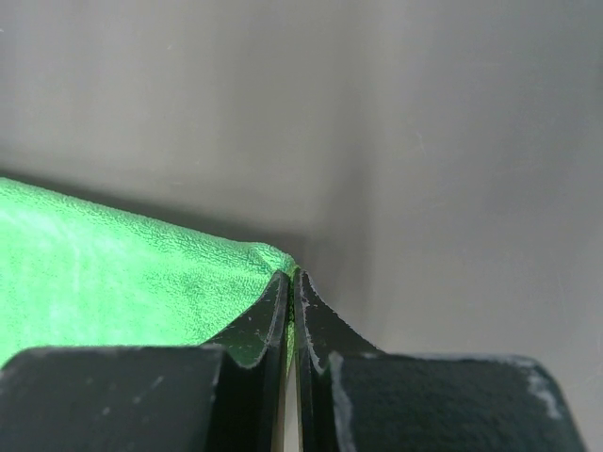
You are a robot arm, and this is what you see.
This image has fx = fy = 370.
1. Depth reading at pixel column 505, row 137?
I'd estimate 142 mm.
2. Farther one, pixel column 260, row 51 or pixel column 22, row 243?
Pixel column 22, row 243 is deeper.
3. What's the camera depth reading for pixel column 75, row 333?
Roughly 182 mm.
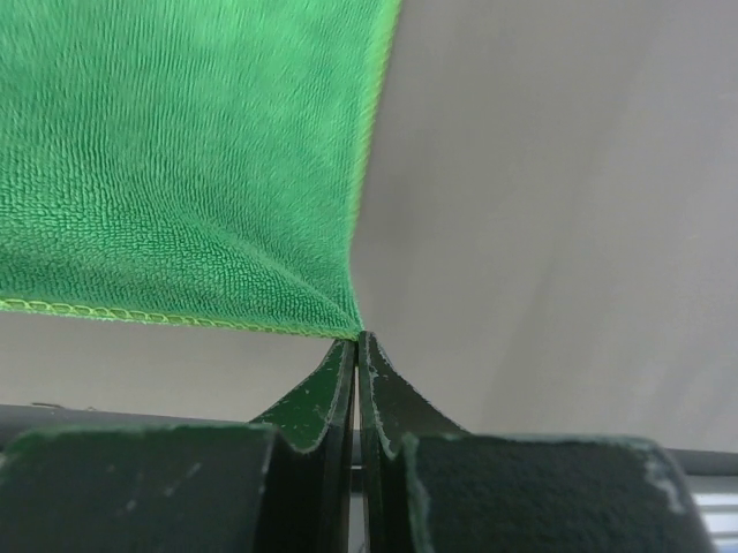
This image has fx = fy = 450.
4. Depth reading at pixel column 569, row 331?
I'd estimate 229 mm.
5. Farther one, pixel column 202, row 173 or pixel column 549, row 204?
Pixel column 549, row 204 is deeper.
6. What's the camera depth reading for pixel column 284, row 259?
Roughly 153 mm.
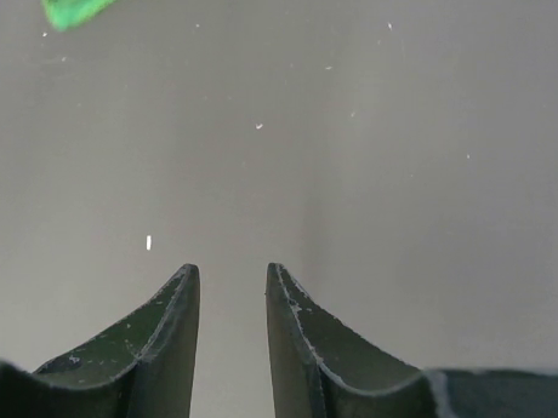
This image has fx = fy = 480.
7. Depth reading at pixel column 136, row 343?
I'd estimate 83 mm.
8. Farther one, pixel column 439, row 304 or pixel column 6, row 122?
Pixel column 6, row 122 is deeper.
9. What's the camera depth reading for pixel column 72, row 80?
Roughly 274 mm.
